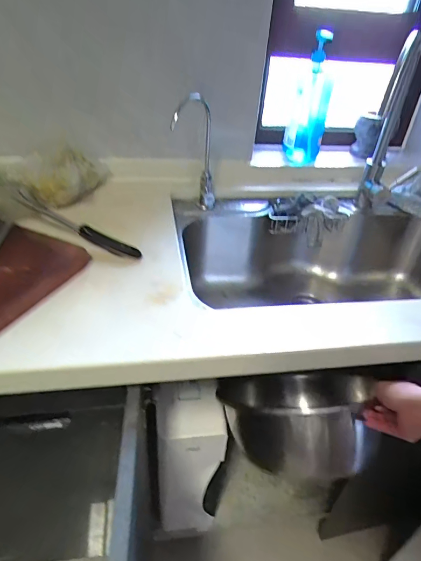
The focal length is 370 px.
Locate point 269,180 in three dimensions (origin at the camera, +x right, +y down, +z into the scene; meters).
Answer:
(0.160, -0.270, 1.008)

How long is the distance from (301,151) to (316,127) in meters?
0.07

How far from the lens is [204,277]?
92.2cm

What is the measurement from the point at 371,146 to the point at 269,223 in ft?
1.35

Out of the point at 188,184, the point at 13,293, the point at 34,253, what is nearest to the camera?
the point at 13,293

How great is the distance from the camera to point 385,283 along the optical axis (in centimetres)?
102.3

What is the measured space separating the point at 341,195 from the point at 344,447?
0.62 m

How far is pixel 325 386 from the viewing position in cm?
74.7

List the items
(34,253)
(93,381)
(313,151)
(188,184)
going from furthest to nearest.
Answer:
(313,151)
(188,184)
(34,253)
(93,381)

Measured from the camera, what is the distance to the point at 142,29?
100.4 centimetres

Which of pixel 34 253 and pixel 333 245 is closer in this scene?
pixel 34 253

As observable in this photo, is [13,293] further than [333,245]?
No

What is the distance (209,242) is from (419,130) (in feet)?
2.45

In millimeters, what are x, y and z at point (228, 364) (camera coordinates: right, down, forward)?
(24, 111, 494)

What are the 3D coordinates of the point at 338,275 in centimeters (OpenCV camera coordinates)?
(34.9, -1.4, 102.2)

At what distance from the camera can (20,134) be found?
3.198 ft

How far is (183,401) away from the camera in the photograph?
75.3 cm

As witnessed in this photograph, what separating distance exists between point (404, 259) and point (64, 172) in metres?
0.86

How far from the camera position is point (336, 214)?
93.4cm

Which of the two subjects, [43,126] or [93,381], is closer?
[93,381]

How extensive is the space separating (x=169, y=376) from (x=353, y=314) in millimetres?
294

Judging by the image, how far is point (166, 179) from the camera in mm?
910

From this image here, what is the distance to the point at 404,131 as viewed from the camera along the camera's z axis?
1.17 m
